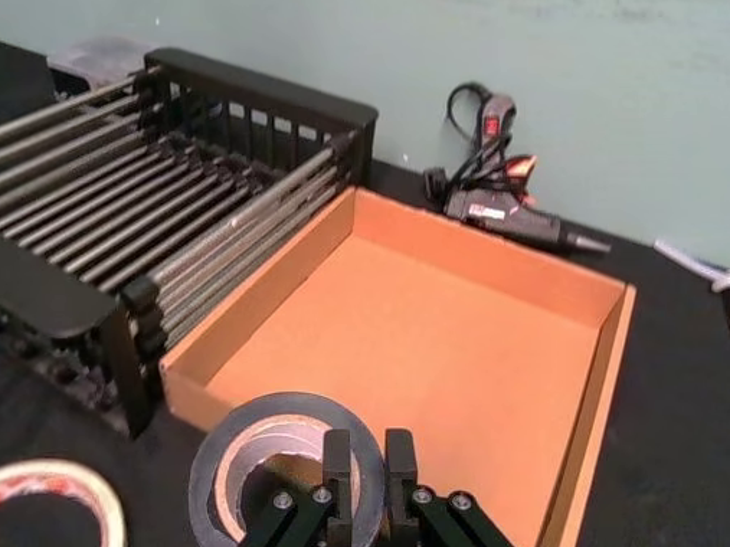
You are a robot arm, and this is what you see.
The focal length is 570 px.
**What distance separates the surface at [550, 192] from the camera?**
470 mm.

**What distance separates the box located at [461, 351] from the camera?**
351 mm.

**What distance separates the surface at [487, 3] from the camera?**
413 mm.

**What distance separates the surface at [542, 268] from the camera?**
372 mm.

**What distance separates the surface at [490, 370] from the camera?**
341 mm.

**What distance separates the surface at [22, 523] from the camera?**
249 mm.

